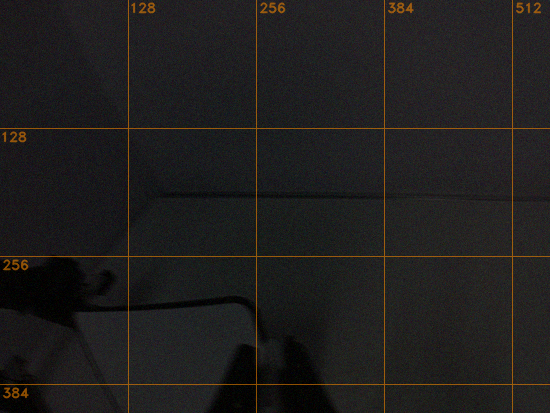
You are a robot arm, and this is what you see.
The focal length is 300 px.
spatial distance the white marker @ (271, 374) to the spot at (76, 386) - 64.6cm.
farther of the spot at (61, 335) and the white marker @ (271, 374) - The spot at (61, 335).
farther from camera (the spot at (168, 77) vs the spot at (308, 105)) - The spot at (168, 77).
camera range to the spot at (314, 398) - 6.0cm.
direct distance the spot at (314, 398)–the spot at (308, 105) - 56.1cm.
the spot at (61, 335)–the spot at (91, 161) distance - 50.7cm.
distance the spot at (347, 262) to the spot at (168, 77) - 59.0cm.
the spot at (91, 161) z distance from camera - 77.4cm.
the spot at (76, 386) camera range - 45.6cm.
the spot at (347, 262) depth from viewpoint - 49.8cm.
